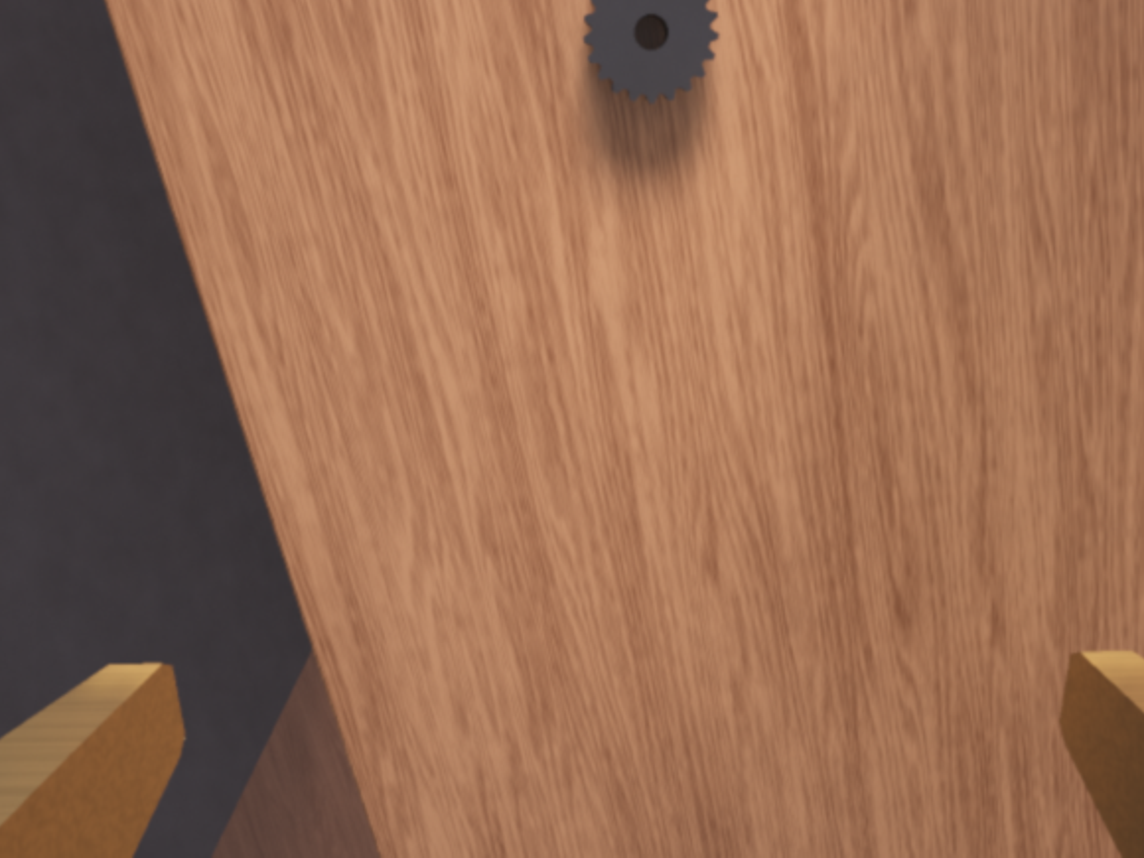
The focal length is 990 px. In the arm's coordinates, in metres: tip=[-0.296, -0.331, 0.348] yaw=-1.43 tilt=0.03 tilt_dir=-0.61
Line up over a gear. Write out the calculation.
Gear: at (679, 32)
Where the gripper would land: (603, 219)
Offset right in the picture ~ 0.026 m
Offset up in the picture ~ 0.065 m
Picture right, in the arm's axes = (cos(yaw), sin(yaw)) = (cos(-1.43), sin(-1.43)) = (0.140, -0.990)
Picture up, in the arm's axes = (-sin(yaw), cos(yaw)) = (0.990, 0.140)
Move = offset right * picture right + offset up * picture up = 0.026 * (0.140, -0.990) + 0.065 * (0.990, 0.140) = (0.068, -0.017) m
Goal = tip + move = (-0.296, -0.331) + (0.068, -0.017) = (-0.228, -0.348) m
Length of the move = sqrt(0.068**2 + (-0.017)**2) = 0.070 m
Lined up before the move (within 0.02 m)? 0.070 >= 0.02, so no
